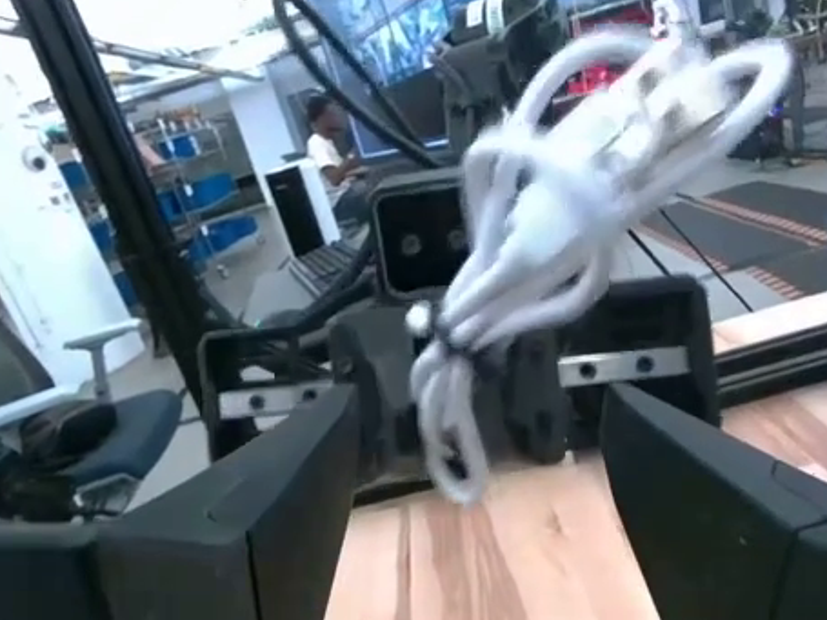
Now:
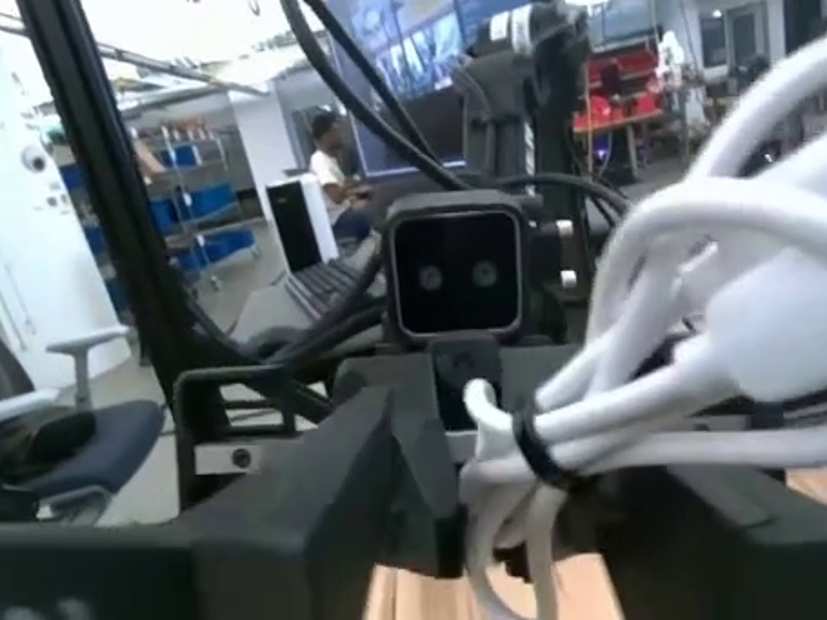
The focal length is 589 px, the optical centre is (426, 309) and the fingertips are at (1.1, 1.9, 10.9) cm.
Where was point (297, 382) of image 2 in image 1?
[305, 360]
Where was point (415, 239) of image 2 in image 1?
[395, 212]
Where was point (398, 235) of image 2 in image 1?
[380, 209]
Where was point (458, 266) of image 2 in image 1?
[435, 234]
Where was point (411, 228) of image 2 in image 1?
[391, 202]
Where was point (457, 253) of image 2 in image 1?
[433, 223]
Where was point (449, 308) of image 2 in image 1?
[428, 270]
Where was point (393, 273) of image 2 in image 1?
[378, 242]
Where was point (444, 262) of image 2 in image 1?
[422, 231]
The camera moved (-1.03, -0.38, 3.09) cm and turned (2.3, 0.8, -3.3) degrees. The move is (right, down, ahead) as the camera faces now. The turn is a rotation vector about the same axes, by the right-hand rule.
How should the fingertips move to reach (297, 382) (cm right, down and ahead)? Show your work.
In image 1: (305, 360)
Lens distortion: small
Corrected for the turn = (305, 360) rotated by (-2.3, -0.8, 3.3) degrees = (292, 377)
Shift in x = 292 - 297 = -5 px, too small to triangulate
Estimated depth ≈ 19.1 cm
Right of the camera = (x - centre x) × depth / focal length = (297 - 426) × 19.1 / 589 = -4.2 cm
Down from the camera = (y - centre y) × depth / focal length = (382 - 309) × 19.1 / 589 = 2.4 cm
From the fingertips = (right, down, depth) - fingertips = (-4.2, 2.4, 19.1) - (1.1, 1.9, 10.9) = (-5.3, 0.5, 8.2) cm
Between the fingers? no
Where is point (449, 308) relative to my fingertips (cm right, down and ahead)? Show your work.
In image 1: (428, 270)
Lens distortion: small
Corrected for the turn = (428, 270) rotated by (-2.3, -0.8, 3.3) degrees = (421, 294)
Shift in x = 421 - 449 = -28 px
Pixels from centre = 421 - 426 = -5 px
Depth = (focal length × move right - pixels from centre × move ahead) / shift = (589 × (-1.03) - (-5) × 3.09) / (-28) = (-606.67 - (-15.45)) / (-28) = -591.22 / (-28) = 21.1 cm
Right of the camera = (x - centre x) × depth / focal length = (449 - 426) × 21.1 / 589 = 0.8 cm
Down from the camera = (y - centre y) × depth / focal length = (308 - 309) × 21.1 / 589 = 0.0 cm
From the fingertips = (right, down, depth) - fingertips = (0.8, 0.0, 21.1) - (1.1, 1.9, 10.9) = (-0.3, -1.9, 10.2) cm
Between the fingers? no
